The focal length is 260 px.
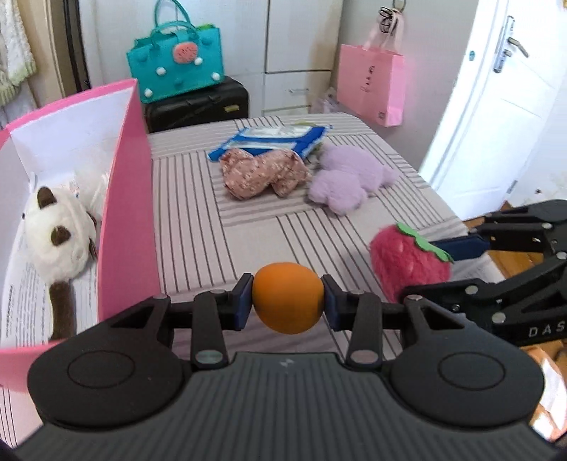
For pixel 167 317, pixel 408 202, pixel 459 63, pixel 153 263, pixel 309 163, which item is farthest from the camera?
pixel 459 63

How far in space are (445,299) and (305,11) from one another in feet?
3.751

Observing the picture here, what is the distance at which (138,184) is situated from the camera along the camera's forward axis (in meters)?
0.194

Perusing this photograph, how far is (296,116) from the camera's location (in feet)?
1.376

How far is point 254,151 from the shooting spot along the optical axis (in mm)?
281

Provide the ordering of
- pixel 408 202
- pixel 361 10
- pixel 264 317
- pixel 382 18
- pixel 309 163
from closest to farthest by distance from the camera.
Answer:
pixel 264 317, pixel 408 202, pixel 309 163, pixel 382 18, pixel 361 10

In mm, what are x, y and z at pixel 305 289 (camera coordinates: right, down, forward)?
(10, 35, 131)

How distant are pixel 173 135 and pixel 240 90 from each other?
556mm

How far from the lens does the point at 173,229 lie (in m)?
0.240

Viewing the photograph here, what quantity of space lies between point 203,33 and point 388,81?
599 mm

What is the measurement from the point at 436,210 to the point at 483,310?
226 millimetres

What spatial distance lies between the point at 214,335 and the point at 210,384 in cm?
2.6

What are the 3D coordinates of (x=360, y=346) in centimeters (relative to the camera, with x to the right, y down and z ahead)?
(2.1, 3.6, 6.6)

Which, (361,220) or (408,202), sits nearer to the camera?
(361,220)

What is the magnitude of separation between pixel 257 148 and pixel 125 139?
0.146 m

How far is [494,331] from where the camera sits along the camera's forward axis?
0.290 feet

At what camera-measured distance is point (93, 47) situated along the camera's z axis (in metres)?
0.579

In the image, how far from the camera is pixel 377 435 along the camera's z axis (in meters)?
0.033

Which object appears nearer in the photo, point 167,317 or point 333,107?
point 167,317

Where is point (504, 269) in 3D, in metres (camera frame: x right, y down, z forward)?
(1.164, 0.269, 1.026)

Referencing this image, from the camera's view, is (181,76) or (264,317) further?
(181,76)

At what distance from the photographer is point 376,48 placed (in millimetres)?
772

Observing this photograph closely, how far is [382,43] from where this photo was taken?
0.740 meters
